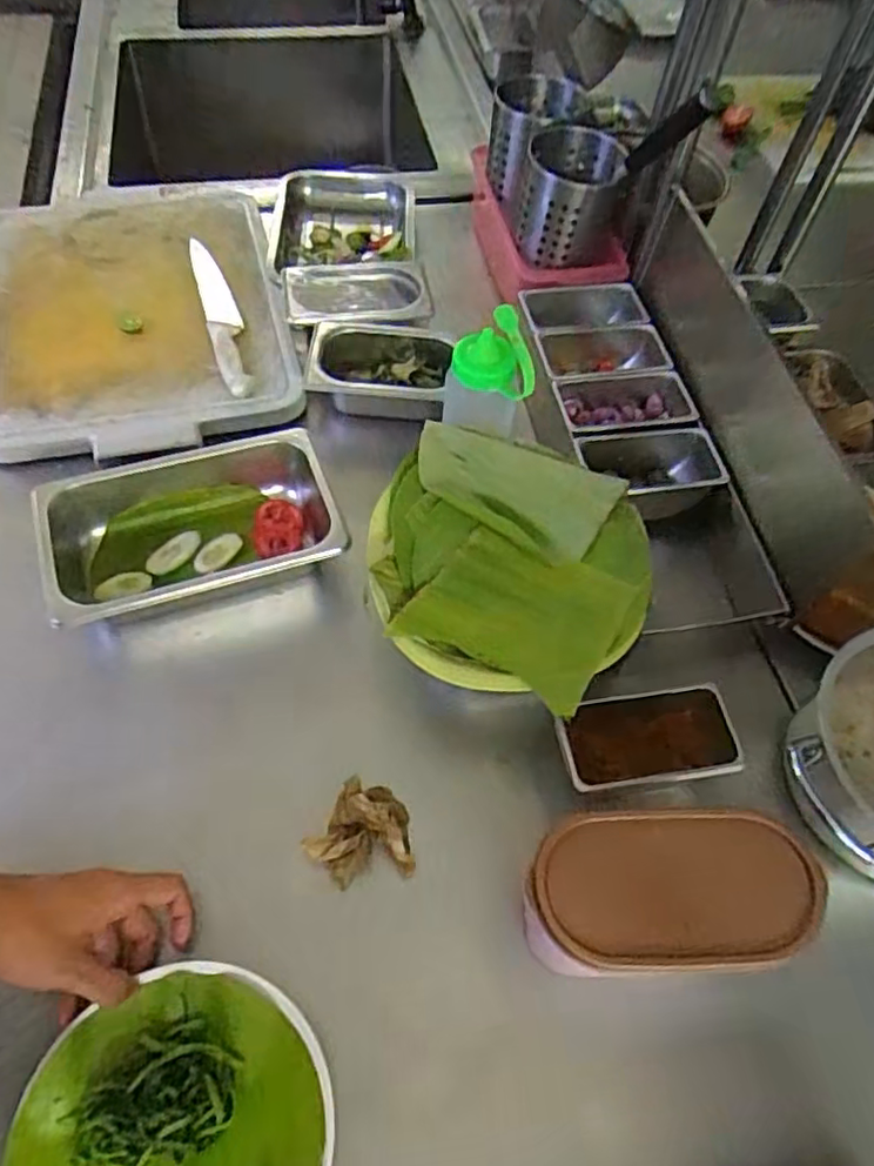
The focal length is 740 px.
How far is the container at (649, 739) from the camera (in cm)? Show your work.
Opposite edges: (561, 751), (733, 728)
True span across the view ~ 14.0 cm
Span in the image = sqrt((733 - 561)**2 + (751 - 728)**2) = 174 px
Distance = focal length * true span / span in the image = 740 * 14.0 / 174 = 59.5 cm
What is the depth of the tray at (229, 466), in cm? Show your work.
Opposite edges: (38, 560), (332, 495)
True span across the view ~ 29.0 cm
Span in the image = sqrt((332 - 38)**2 + (560 - 495)**2) = 301 px
Distance = focal length * true span / span in the image = 740 * 29.0 / 301 = 71.3 cm
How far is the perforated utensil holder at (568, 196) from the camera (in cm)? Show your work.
Opposite edges: (566, 124), (566, 269)
True span across the view ~ 17.0 cm
Span in the image = 269 - 124 = 145 px
Distance = focal length * true span / span in the image = 740 * 17.0 / 145 = 86.8 cm
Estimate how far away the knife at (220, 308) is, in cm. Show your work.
Opposite edges: (199, 242), (239, 399)
True span across the view ~ 19.0 cm
Span in the image = sqrt((239 - 199)**2 + (399 - 242)**2) = 162 px
Distance = focal length * true span / span in the image = 740 * 19.0 / 162 = 86.8 cm
